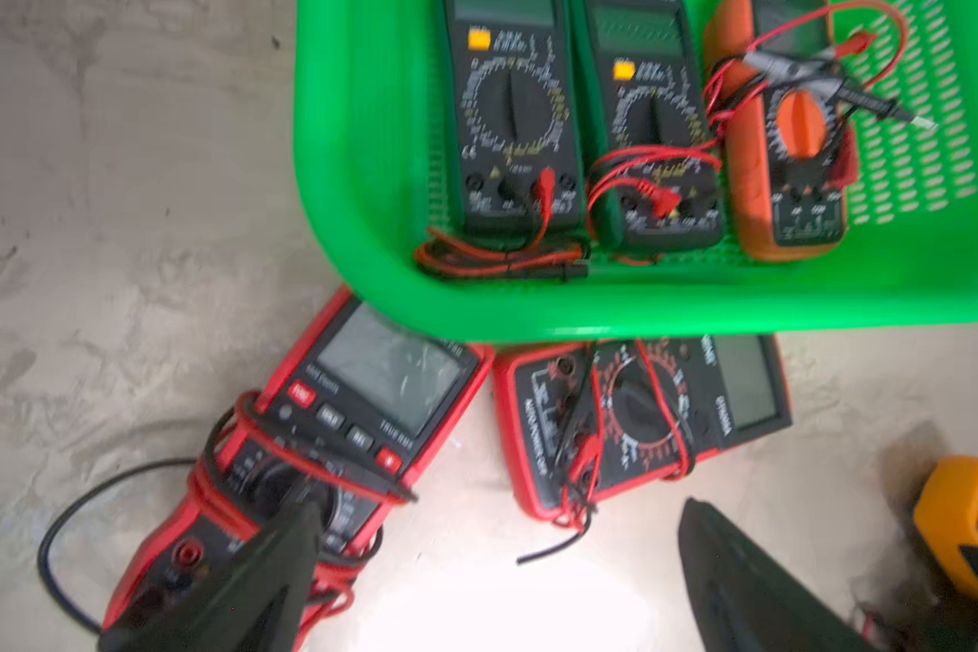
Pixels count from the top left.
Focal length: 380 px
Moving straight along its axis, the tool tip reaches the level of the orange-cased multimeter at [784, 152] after 190 mm.
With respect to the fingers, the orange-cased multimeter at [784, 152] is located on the right.
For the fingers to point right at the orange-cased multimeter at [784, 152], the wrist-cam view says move up.
